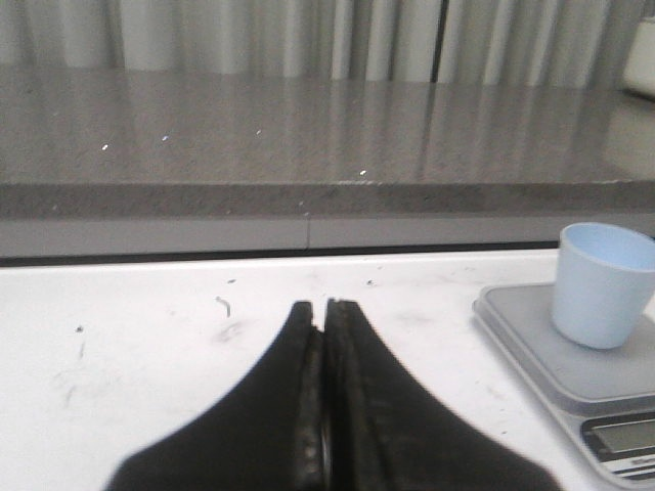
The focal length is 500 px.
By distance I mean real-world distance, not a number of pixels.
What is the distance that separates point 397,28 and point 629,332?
2.982 ft

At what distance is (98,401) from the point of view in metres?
0.369

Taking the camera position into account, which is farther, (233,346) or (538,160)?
(538,160)

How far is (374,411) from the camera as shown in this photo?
0.072 m

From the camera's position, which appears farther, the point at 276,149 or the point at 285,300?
the point at 276,149

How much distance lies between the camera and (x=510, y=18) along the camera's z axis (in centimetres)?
114.2

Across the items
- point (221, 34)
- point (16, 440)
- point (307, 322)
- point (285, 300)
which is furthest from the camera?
point (221, 34)

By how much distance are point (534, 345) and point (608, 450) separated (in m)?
0.090

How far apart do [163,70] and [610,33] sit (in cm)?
103.8

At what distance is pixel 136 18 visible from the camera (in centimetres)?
102.0

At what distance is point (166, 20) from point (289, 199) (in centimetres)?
70.0

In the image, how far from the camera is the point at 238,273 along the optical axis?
0.542 meters

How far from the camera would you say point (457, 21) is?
3.726ft

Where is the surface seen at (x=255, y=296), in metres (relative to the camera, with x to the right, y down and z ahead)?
(-0.073, 0.074, 0.505)

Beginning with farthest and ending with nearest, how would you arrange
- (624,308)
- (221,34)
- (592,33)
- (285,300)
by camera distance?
1. (592,33)
2. (221,34)
3. (285,300)
4. (624,308)

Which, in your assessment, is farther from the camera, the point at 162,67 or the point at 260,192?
the point at 162,67

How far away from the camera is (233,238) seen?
1.840 feet

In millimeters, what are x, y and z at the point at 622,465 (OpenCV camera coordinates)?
(190, 157, 325)

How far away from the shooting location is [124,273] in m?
0.526

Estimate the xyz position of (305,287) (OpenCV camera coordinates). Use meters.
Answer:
(-0.024, 0.068, 0.525)

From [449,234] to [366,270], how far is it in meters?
0.122

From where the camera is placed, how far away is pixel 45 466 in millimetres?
316

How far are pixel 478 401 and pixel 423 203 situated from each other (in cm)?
24.4
